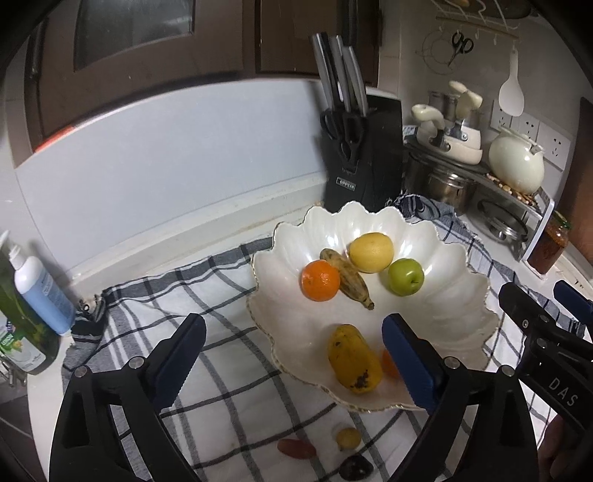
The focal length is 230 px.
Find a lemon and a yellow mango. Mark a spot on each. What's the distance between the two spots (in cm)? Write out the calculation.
Lemon: at (371, 252), depth ≈ 27.9 cm
Yellow mango: at (354, 359), depth ≈ 17.3 cm
Offset across the image ≈ 10.2 cm
Depth offset = 27.9 - 17.3 = 10.6 cm
Straight-line distance = √(offset across the image² + depth offset²) = √(10.2² + 10.6²) = 14.7 cm
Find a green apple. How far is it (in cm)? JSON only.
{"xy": [406, 276], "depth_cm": 25.3}
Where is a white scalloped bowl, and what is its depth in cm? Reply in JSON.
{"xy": [460, 297], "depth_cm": 23.6}
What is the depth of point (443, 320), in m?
0.23
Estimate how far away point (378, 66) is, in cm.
43.3
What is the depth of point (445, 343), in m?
0.21
